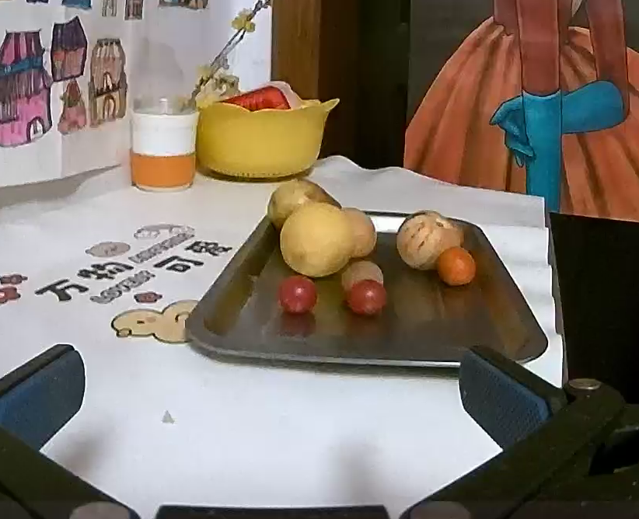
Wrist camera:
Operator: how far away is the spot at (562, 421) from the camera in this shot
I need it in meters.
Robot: 0.080 meters
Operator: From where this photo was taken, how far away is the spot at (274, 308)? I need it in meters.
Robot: 0.386 meters
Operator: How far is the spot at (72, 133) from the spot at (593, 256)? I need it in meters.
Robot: 0.925 meters
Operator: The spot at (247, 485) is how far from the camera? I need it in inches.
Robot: 8.6 inches
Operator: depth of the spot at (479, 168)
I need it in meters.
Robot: 1.048 meters
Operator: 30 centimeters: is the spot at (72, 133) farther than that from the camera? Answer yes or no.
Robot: yes
